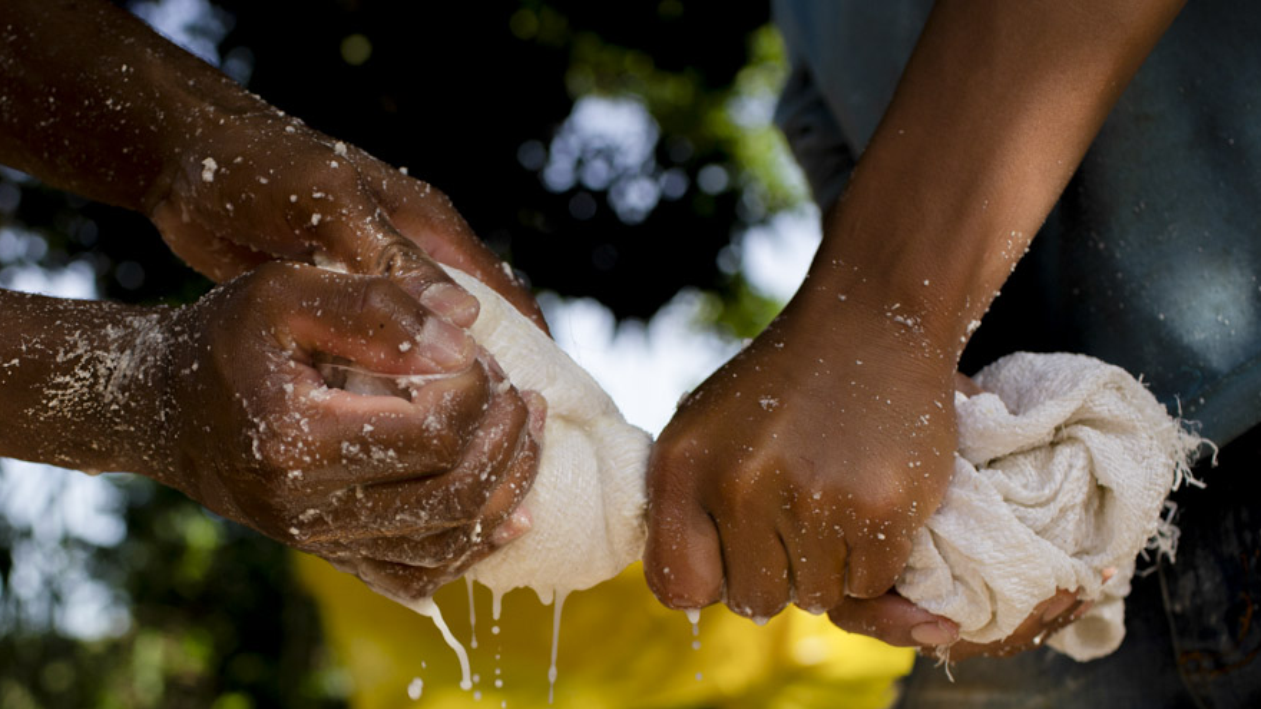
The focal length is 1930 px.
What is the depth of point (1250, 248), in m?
0.606
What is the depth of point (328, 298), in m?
0.543
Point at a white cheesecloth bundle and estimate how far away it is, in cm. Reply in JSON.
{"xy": [988, 529], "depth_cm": 60.1}
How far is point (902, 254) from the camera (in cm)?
58.4
